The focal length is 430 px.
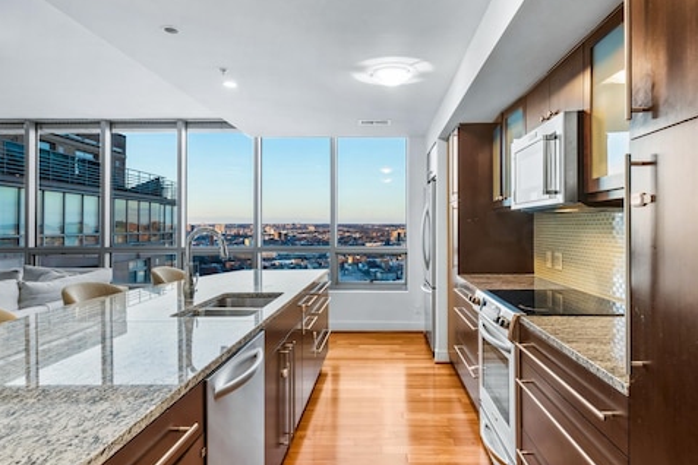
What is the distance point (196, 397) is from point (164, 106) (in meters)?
4.68

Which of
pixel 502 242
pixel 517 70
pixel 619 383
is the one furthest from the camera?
pixel 502 242

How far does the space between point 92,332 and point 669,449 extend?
1773 millimetres

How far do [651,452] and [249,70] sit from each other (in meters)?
3.06

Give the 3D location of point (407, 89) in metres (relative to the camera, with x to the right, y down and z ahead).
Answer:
(0.48, -1.16, 3.49)

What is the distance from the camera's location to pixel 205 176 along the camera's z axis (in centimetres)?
593

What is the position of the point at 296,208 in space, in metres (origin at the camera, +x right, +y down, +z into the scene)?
(-0.69, -0.32, 5.86)

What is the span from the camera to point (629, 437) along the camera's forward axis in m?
1.02

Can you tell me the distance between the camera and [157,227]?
5954 mm

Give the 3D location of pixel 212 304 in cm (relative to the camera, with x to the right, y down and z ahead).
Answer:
(-79, 42, 259)

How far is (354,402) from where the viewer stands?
127 inches

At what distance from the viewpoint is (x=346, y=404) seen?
321 centimetres

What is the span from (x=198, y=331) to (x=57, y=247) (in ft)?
17.9

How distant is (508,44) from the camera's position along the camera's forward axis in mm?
2024

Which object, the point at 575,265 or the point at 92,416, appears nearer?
the point at 92,416

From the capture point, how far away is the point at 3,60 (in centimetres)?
376

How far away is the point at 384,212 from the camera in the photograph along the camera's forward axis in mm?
5739

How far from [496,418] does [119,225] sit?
5.53m

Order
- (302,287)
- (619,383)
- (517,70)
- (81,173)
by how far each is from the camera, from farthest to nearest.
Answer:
(81,173), (302,287), (517,70), (619,383)

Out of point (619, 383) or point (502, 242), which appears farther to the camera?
point (502, 242)

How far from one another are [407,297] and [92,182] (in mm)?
4484

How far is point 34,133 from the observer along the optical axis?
6.04 m

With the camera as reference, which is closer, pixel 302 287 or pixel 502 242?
pixel 302 287
